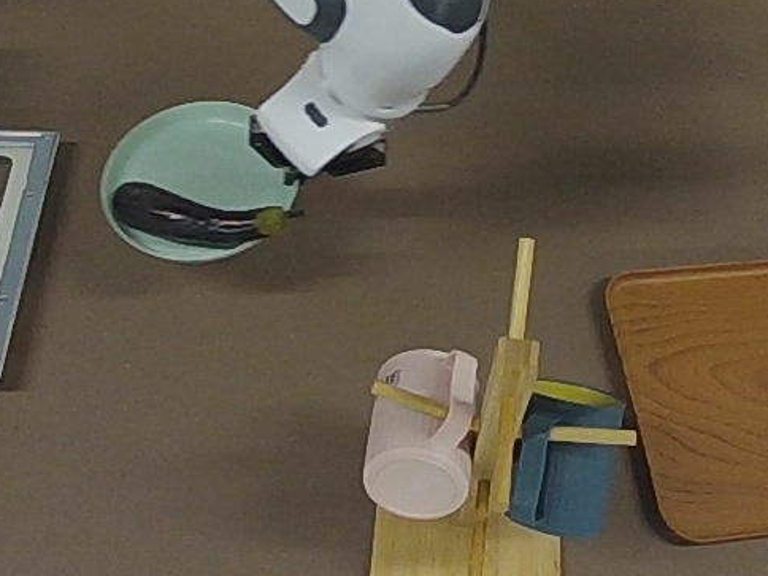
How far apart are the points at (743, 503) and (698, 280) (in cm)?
22.4
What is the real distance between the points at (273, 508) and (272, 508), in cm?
0.1
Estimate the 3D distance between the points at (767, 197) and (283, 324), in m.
0.535
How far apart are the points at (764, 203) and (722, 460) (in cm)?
29.8
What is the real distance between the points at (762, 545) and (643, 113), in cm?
48.3
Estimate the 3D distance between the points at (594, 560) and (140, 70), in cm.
72.3
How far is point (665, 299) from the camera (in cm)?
97.9
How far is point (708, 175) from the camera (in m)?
1.076
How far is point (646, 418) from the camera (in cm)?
90.4
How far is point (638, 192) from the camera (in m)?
1.062
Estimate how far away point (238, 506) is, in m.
0.860
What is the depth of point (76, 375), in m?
0.929
